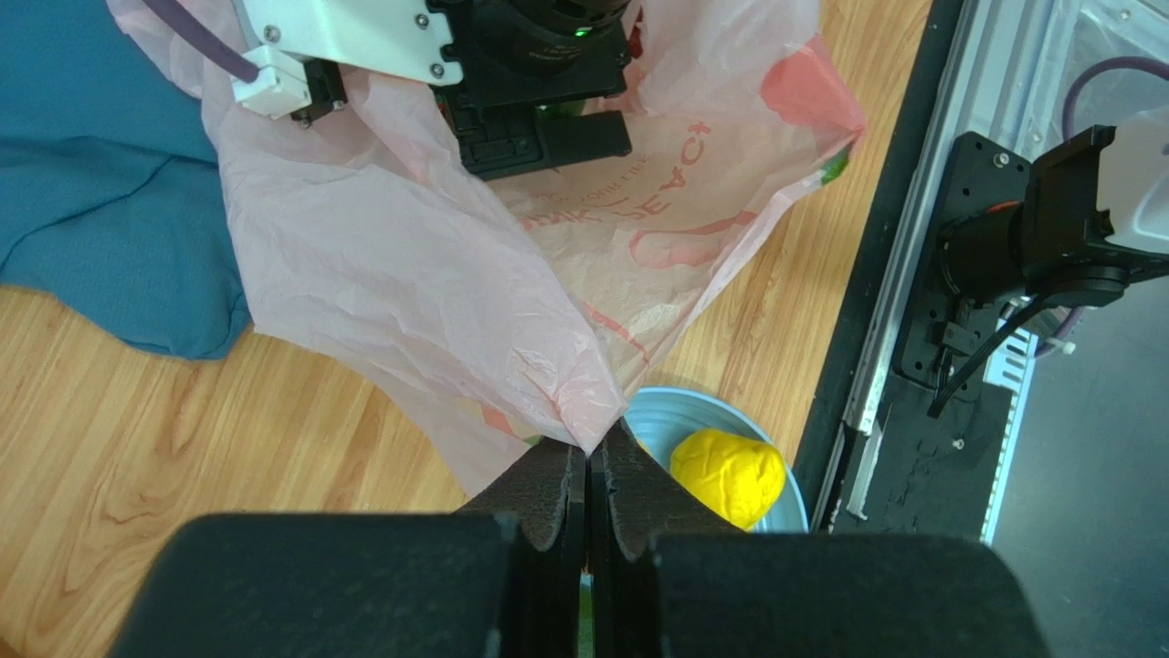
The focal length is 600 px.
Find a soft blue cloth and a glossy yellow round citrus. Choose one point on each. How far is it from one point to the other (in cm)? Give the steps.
Soft blue cloth: at (115, 240), depth: about 29.2 cm
Glossy yellow round citrus: at (724, 464), depth: about 32.8 cm
Difference in the image plane: about 33.3 cm
Depth difference = 32.8 - 29.2 = 3.6 cm
Straight-line distance = sqrt(difference in the image plane^2 + depth difference^2) = sqrt(33.3^2 + 3.6^2) = 33.5 cm
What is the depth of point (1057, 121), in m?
0.479
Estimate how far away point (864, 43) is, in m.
0.447
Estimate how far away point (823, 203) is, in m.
0.426
